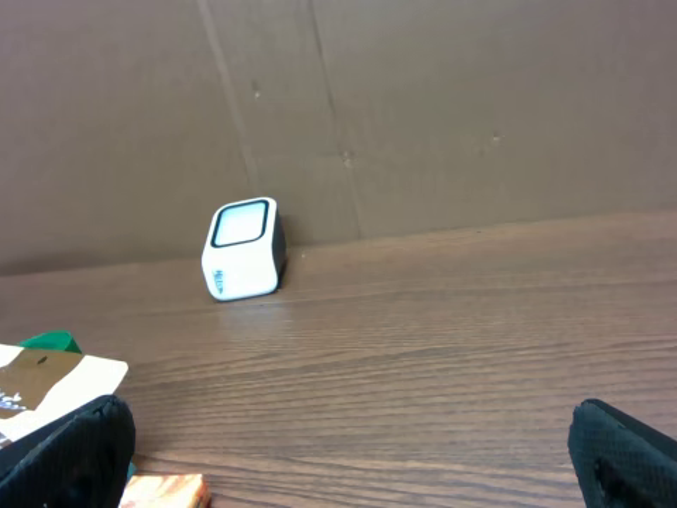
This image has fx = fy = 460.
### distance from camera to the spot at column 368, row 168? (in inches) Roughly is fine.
It's about 24 in away.

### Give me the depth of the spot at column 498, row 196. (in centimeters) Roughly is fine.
It's 59 cm away.

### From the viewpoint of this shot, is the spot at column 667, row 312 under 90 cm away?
Yes.

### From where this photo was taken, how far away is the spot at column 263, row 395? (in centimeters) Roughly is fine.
Approximately 40 cm.

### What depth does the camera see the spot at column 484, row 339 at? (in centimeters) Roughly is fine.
Looks like 40 cm.

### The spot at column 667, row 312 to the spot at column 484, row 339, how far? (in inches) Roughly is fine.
Best guess: 6 in.

